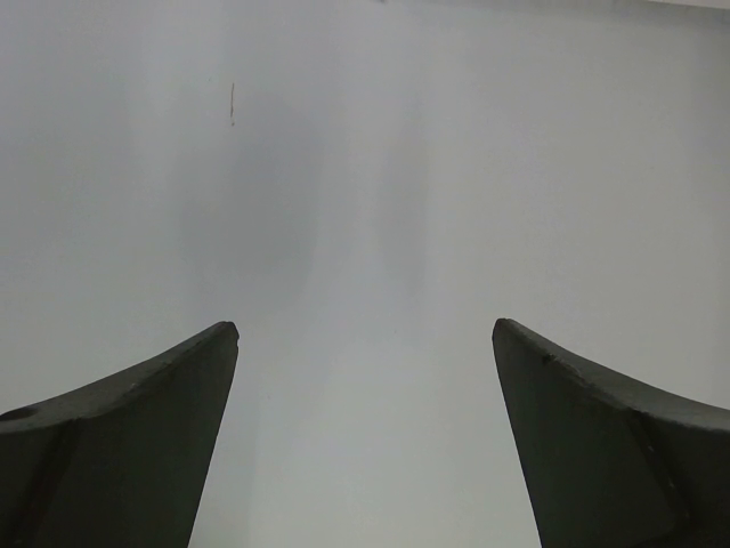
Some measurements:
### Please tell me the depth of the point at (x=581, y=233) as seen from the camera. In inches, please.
From the lens, the point at (x=581, y=233) is about 12.2 in away.

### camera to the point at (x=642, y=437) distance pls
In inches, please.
The estimated depth of the point at (x=642, y=437) from the camera is 2.7 in.

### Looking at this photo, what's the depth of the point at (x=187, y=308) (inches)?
Seen from the camera, the point at (x=187, y=308) lies at a depth of 11.2 in.

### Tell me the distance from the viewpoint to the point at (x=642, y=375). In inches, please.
The camera is separated from the point at (x=642, y=375) by 12.9 in.

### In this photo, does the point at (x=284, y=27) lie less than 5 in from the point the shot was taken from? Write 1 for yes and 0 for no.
0

